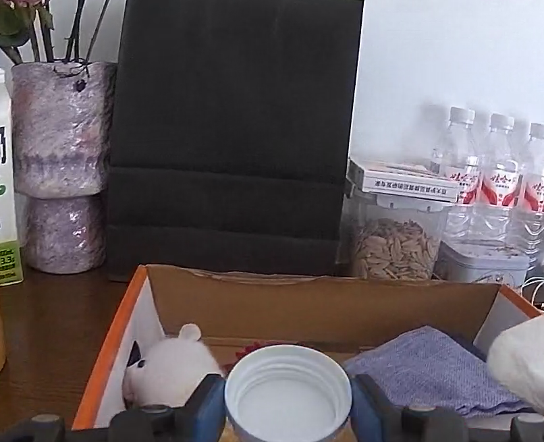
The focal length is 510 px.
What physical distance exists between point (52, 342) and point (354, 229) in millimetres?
347

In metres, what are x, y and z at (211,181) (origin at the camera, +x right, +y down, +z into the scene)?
(-0.064, -0.043, 0.533)

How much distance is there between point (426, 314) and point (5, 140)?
45.2cm

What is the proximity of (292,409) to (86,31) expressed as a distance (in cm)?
56.5

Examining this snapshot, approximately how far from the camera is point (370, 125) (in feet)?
2.099

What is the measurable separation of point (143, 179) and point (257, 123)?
0.135 metres

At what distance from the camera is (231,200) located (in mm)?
539

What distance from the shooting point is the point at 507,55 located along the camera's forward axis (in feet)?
2.039

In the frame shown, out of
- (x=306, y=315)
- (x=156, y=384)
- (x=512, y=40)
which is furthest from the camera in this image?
(x=512, y=40)

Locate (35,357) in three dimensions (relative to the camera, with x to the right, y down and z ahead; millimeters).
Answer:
(-200, 110, 379)

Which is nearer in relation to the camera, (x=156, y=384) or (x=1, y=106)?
(x=156, y=384)

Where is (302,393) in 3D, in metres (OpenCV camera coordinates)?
(0.009, 0.051, 0.145)

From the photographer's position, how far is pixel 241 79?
0.512m

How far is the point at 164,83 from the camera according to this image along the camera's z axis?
51.0 cm

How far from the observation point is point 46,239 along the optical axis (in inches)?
21.26

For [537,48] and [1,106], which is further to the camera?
[537,48]

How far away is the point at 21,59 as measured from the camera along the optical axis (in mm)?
513

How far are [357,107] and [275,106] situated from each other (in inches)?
6.25

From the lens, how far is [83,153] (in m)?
0.515

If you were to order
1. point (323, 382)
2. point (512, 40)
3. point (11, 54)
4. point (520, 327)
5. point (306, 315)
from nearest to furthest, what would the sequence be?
1. point (323, 382)
2. point (520, 327)
3. point (306, 315)
4. point (11, 54)
5. point (512, 40)

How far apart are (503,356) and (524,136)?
0.546 meters

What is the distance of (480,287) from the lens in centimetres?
43.5

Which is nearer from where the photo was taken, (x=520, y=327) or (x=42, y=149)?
(x=520, y=327)
